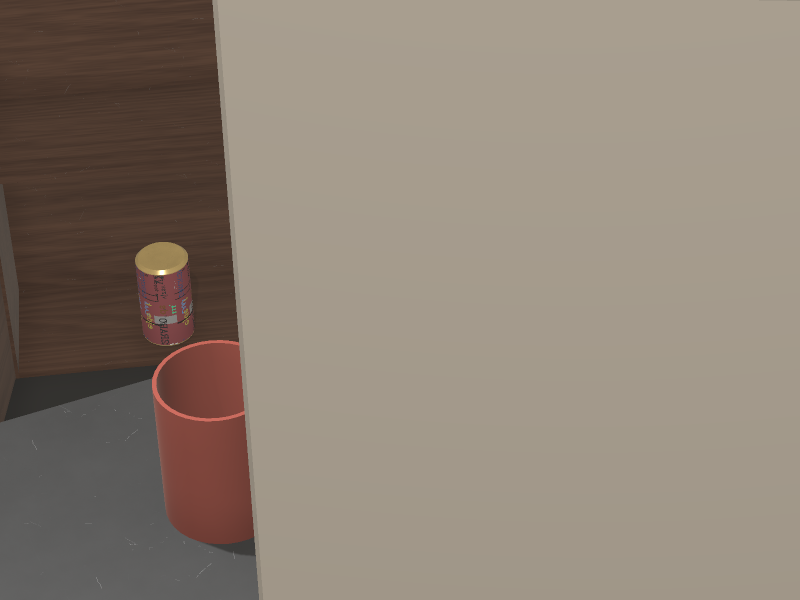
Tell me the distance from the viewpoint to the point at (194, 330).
2.90 m
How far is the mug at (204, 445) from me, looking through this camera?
1.51 m
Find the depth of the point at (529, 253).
0.99 m
